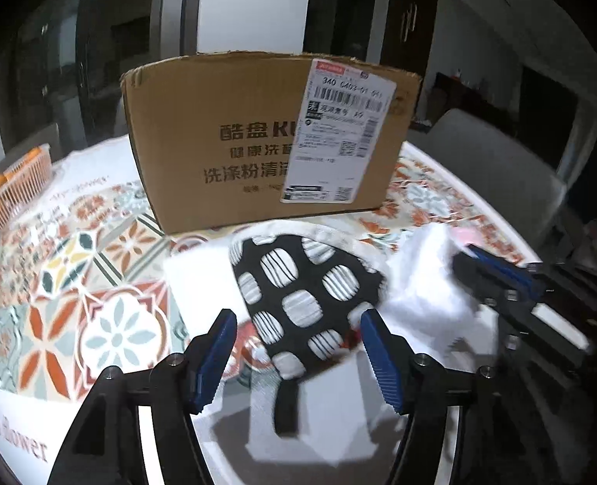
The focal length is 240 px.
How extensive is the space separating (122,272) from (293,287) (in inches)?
6.06

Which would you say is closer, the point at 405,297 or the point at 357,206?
the point at 405,297

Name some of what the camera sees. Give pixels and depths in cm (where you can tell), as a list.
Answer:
- worktop (88, 282)
- cardboard box (262, 143): 16.5 cm
- flat white cloth (196, 282): 16.6 cm
- black spotted mitt (301, 295): 12.3 cm

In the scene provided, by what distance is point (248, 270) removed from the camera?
13.4 centimetres

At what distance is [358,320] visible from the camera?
12.6 cm

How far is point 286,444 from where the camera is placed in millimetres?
95

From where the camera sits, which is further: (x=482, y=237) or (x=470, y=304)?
(x=482, y=237)

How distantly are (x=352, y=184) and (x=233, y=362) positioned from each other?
0.180 meters

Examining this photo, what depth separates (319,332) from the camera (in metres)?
0.119

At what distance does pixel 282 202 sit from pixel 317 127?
0.074 m

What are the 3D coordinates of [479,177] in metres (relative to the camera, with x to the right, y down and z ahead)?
(0.371, -0.138, 0.373)

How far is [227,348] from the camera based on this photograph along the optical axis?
9.5 cm

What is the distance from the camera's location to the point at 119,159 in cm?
33.0

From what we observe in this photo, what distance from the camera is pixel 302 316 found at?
12.1cm

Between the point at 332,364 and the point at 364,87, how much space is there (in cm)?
19.6

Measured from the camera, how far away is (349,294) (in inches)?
4.96

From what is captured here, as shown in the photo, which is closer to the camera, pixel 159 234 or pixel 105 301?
pixel 105 301

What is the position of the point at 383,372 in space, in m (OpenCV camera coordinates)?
(0.033, 0.050, 0.077)
